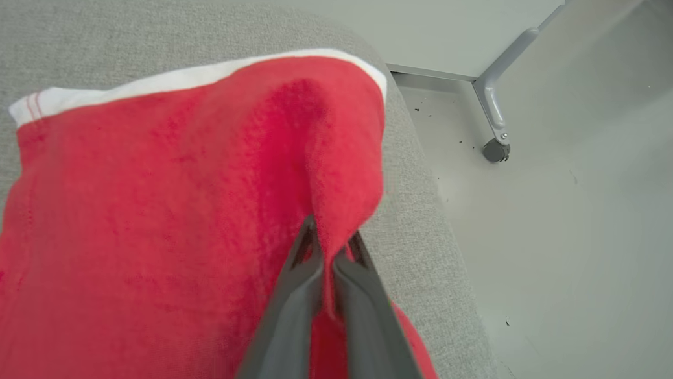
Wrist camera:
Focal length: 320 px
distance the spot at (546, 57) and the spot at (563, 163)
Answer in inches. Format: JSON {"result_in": 20.0}
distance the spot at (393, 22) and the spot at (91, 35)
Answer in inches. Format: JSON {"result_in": 21.4}
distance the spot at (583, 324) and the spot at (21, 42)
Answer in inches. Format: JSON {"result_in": 36.7}
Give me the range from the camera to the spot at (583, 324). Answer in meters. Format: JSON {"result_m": 0.678}
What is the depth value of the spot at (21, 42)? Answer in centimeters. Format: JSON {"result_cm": 14.8}
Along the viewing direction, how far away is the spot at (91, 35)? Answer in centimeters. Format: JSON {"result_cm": 16.6}
